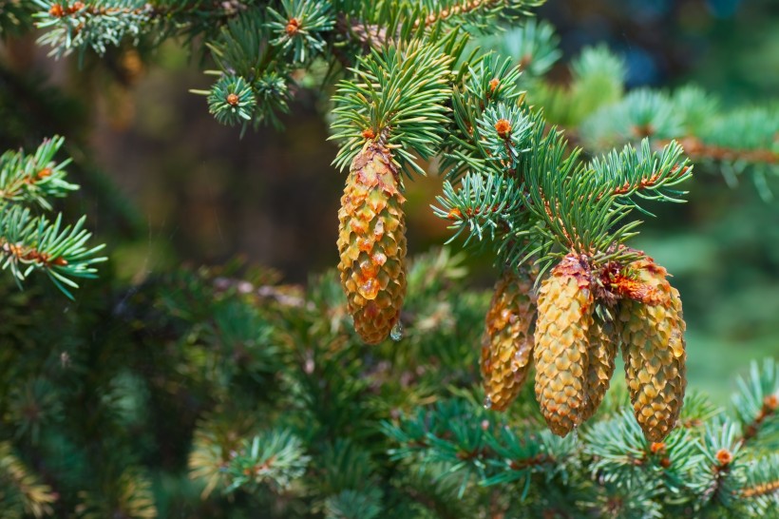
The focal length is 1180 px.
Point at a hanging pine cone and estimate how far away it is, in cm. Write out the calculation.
Position in the image: (372, 243)
Edges: (370, 141), (374, 342)
Size in pixels = √((374 − 370)² + (342 − 141)²) = 201 px
Actual size ≈ 7.9 cm
Depth = focal length × actual size ÷ size in pixels = 1180 × 7.9 ÷ 201 = 46.4 cm
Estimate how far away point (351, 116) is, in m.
0.49
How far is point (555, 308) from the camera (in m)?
0.45
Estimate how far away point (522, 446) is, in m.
0.57
